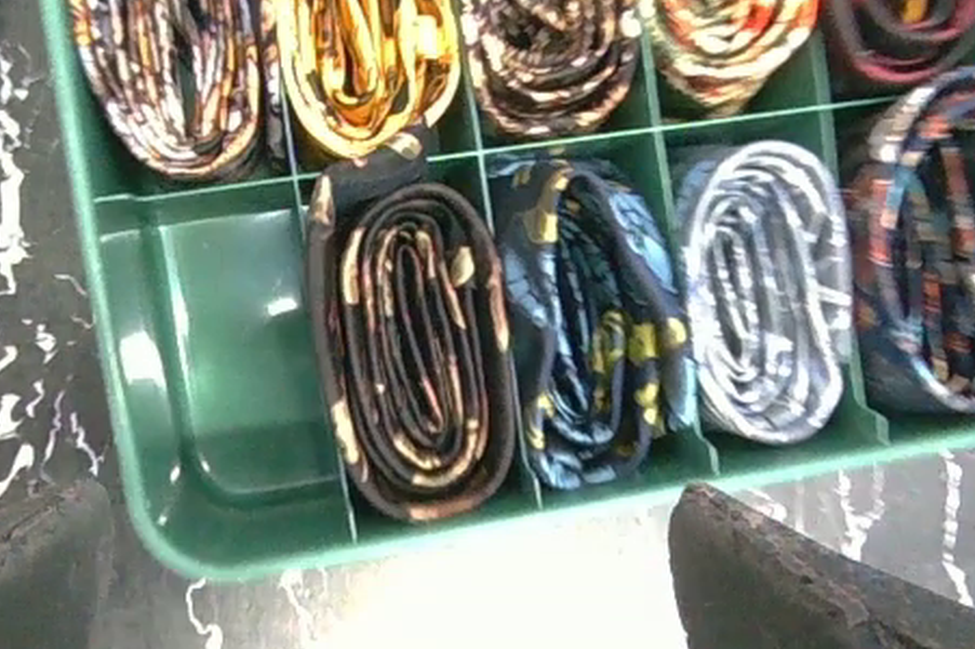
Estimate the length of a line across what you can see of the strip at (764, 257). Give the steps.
Actual size ≈ 10.0 cm
Edges: (756, 144), (779, 443)
Apparent size = √((779 - 756)² + (443 - 144)²) = 300 px
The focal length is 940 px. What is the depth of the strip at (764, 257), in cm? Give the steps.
Depth = focal length × actual size / apparent size = 940 × 10.0 / 300 = 31.3 cm
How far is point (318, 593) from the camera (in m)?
0.369
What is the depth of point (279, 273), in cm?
35.4
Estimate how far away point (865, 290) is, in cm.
30.4
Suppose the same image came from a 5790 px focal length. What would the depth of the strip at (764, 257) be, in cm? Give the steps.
Depth = focal length × actual size / apparent size = 5790 × 10.0 / 300 = 193.0 cm
